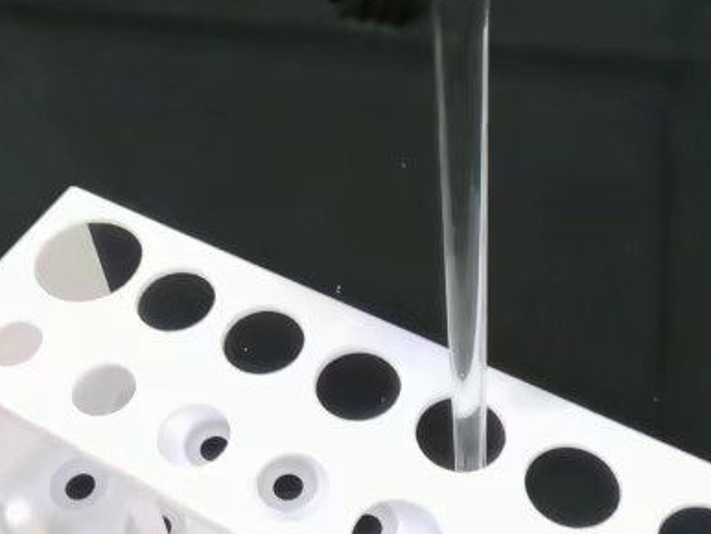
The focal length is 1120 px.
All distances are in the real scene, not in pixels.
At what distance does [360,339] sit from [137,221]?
7.8 centimetres

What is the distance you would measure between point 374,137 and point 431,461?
20.0 centimetres

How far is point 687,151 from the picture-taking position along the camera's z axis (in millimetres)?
460

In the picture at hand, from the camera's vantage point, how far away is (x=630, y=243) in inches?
16.97

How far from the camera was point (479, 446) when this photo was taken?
288 mm

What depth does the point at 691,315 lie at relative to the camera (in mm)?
410

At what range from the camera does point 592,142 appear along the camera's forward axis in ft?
1.521

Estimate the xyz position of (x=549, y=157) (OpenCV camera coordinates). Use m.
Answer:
(0.078, -0.045, 0.459)

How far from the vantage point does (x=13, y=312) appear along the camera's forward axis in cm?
30.7

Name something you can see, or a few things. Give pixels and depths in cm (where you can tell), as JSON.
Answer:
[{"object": "rack", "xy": [251, 406], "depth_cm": 28.6}, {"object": "glass rod", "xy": [463, 231]}]

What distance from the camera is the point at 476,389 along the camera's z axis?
285mm

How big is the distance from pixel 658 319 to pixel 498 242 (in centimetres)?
6.4

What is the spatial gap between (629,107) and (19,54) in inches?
10.69

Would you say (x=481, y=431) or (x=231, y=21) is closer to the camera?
(x=481, y=431)

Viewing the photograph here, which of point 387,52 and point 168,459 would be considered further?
point 387,52

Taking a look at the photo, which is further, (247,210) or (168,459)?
(247,210)

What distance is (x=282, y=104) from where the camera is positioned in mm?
483

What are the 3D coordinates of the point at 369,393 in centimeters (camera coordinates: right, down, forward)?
(0.4, 4.2, 37.5)
